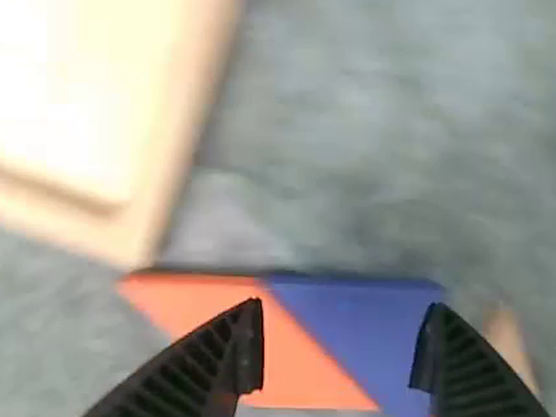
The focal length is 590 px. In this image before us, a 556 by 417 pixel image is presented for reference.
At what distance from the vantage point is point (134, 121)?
0.140m

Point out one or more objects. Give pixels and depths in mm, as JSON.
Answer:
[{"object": "orange triangle", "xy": [296, 352], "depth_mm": 158}]

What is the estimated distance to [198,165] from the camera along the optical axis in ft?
0.482

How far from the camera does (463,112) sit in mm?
143

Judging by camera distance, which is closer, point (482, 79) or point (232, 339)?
point (232, 339)

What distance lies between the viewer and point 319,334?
15.6 centimetres

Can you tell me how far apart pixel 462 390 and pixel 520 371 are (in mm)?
71

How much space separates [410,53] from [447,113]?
1.7cm

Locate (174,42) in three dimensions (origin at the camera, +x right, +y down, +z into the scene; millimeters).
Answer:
(-23, -37, 131)

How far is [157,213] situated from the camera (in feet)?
0.467

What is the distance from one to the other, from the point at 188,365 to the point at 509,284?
0.308 ft

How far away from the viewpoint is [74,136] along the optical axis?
140mm

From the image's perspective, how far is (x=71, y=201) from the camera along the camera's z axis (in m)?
0.140

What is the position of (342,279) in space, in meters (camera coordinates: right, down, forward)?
(0.017, 0.019, 0.155)

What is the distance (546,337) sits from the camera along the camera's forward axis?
0.160 meters

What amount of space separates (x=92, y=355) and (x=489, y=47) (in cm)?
12.9

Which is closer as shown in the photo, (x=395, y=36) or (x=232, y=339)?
(x=232, y=339)

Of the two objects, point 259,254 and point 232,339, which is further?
point 259,254
